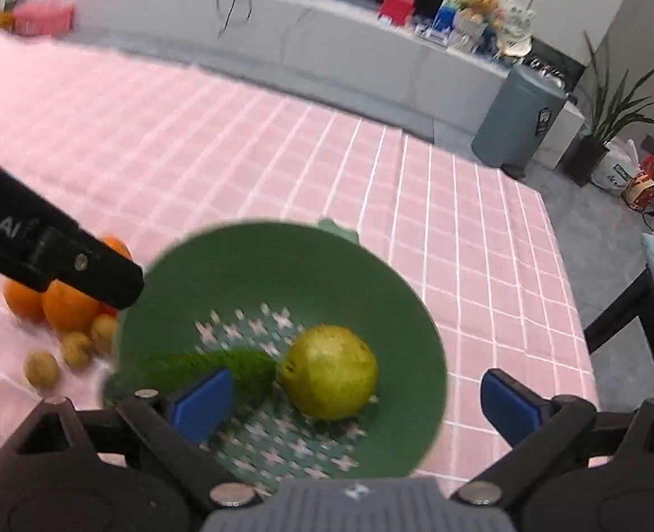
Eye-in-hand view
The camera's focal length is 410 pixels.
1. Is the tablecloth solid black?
No, it's pink with white lines.
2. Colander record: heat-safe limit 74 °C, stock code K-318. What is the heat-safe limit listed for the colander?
74 °C
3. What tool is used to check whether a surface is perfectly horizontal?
A spirit level
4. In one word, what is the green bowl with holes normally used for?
Draining
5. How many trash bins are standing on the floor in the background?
There is one trash bin.
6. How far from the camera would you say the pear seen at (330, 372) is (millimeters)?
Approximately 255 millimetres.
